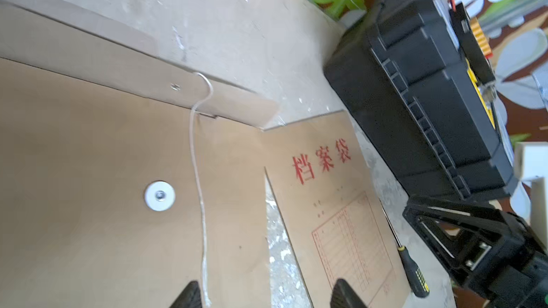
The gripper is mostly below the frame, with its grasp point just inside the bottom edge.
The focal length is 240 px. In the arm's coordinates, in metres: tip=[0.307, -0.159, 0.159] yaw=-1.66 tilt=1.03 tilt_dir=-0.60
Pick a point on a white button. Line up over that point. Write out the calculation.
White button: at (160, 196)
Going straight down, the gripper lands at: (164, 276)
Gap right in the picture ~ -0.014 m
Gap up in the picture ~ 0.062 m
Picture right, in the arm's axes = (cos(yaw), sin(yaw)) = (cos(-1.66), sin(-1.66)) = (-0.089, -0.996)
Picture up, in the arm's axes = (-sin(yaw), cos(yaw)) = (0.996, -0.089)
Move = gap right * picture right + gap up * picture up = -0.014 * (-0.089, -0.996) + 0.062 * (0.996, -0.089) = (0.063, 0.008) m
Goal = tip + move = (0.307, -0.159) + (0.063, 0.008) = (0.370, -0.151) m
Distance to move = sqrt(0.063**2 + 0.008**2) = 0.064 m
Lined up before the move (within 0.02 m)? 0.064 >= 0.02, so no
